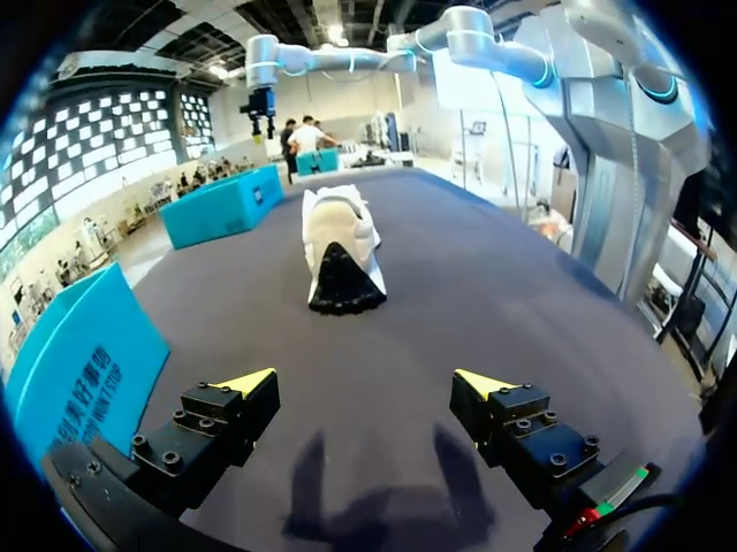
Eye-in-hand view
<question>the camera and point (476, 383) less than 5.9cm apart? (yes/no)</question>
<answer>no</answer>
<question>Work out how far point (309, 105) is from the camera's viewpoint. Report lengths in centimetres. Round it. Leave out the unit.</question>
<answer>519</answer>
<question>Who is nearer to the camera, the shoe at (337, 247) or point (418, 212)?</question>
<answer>shoe at (337, 247)</answer>
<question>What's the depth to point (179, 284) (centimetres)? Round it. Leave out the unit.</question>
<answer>39</answer>
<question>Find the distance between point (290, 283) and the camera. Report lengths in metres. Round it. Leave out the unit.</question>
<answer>0.34</answer>
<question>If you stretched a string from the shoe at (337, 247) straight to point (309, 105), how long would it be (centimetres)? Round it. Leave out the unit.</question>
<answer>703</answer>
